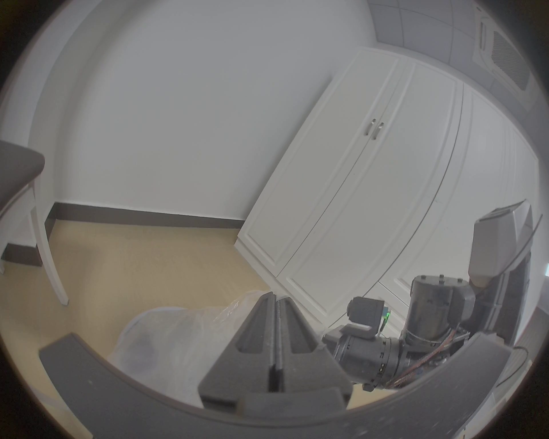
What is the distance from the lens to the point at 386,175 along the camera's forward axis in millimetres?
557

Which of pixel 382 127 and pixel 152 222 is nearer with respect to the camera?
pixel 382 127

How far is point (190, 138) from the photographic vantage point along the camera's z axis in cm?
60.6

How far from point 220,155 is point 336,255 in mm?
823

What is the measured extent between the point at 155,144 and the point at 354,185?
36.82 inches

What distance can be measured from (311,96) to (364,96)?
18.36 inches

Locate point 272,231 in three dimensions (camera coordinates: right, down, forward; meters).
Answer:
(-0.005, 0.067, 0.863)

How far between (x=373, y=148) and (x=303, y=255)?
0.643 meters

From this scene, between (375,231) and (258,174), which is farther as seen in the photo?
(258,174)

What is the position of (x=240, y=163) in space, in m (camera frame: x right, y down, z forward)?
(-0.216, -0.372, 0.913)

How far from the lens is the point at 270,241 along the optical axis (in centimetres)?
86.6

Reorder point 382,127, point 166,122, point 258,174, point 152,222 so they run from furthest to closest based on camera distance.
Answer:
point 258,174 → point 152,222 → point 382,127 → point 166,122

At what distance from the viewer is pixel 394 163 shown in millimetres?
534

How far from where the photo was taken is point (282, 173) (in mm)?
853

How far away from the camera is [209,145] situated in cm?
69.6

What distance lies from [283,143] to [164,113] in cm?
82.7

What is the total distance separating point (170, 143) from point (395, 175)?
40.93 inches

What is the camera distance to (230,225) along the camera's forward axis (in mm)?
1216

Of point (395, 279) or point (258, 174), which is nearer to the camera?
point (395, 279)

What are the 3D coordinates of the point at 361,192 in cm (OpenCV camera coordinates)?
(40.9, -12.9, 61.8)

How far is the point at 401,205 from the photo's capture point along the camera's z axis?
0.520 meters

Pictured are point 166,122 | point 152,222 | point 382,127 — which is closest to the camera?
point 166,122

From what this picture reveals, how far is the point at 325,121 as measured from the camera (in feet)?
2.362
